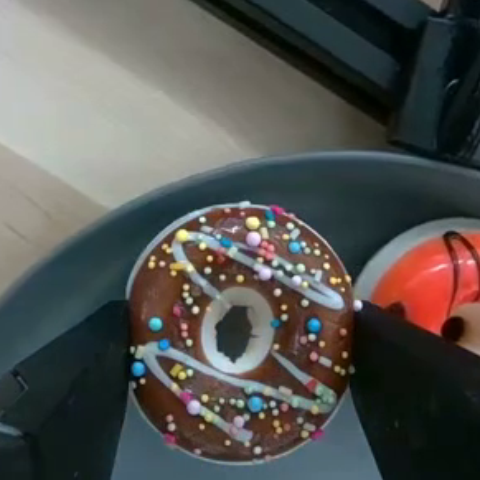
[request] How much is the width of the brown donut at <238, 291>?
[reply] About 1.6 inches
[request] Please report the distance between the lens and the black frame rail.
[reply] About 4.2 inches
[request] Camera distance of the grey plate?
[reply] About 4.6 inches
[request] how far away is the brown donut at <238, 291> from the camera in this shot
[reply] About 3.9 inches
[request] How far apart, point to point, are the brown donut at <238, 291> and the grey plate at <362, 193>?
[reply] About 1.5 inches
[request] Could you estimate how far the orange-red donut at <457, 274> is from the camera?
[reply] About 4.4 inches
